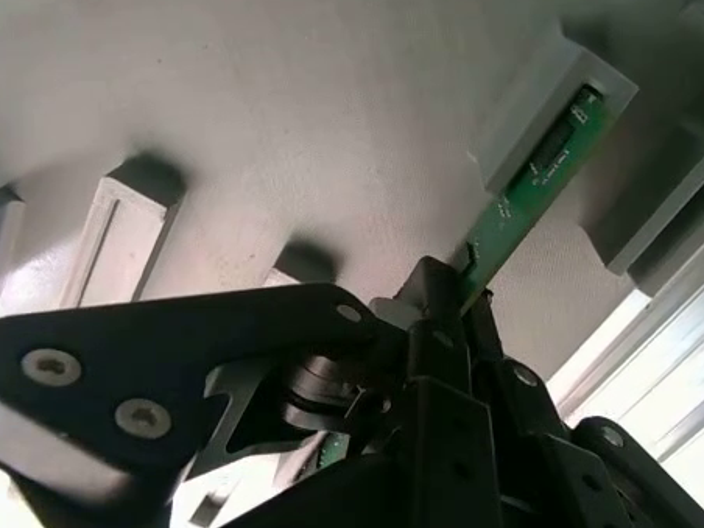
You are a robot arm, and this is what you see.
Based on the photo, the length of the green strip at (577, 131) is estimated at 5.1 cm.
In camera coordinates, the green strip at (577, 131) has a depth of 13.1 cm.
